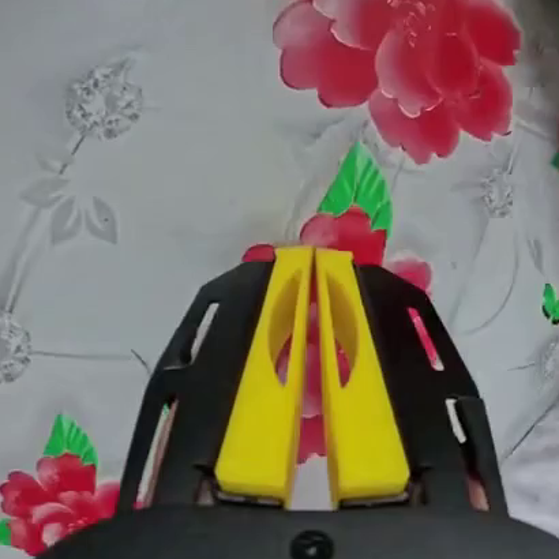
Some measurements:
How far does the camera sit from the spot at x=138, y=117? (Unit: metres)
0.144 m
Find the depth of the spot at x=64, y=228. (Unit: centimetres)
14.4 cm
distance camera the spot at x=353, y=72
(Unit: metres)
0.167 m
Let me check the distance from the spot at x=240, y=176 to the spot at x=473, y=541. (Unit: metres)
0.148 m
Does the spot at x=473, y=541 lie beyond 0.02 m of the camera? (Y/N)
Y
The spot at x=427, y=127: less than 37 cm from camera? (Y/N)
Y
